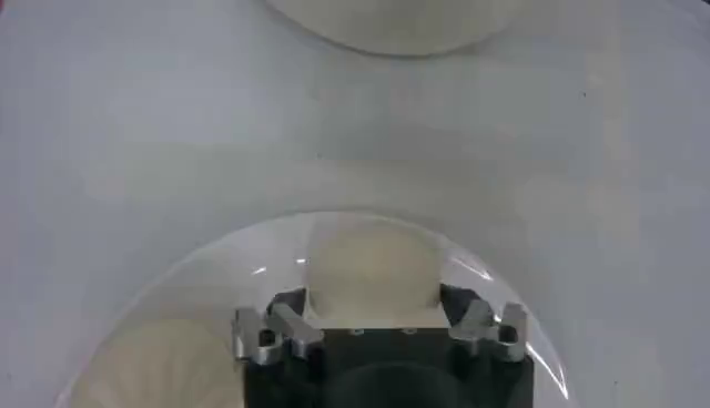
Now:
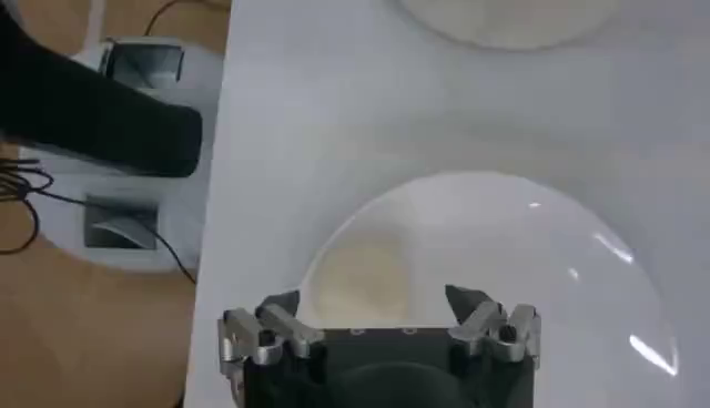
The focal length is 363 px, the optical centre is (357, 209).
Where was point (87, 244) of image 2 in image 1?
out of view
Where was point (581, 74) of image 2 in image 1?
[480, 89]
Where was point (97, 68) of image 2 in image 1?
out of view
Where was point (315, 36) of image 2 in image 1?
[138, 24]
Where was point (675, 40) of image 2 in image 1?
[580, 55]
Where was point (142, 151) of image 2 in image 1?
out of view
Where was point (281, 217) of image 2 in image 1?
[66, 277]
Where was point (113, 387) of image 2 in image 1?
out of view
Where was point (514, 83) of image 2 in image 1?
[399, 96]
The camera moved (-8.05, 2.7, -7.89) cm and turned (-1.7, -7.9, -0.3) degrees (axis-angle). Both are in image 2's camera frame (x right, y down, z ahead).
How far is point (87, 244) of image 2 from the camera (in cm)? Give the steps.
Same point in image 1: out of view, so can't triangulate
Depth ≈ 84.2 cm
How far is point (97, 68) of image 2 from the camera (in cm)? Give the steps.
Same point in image 1: out of view, so can't triangulate
Depth ≈ 88.8 cm
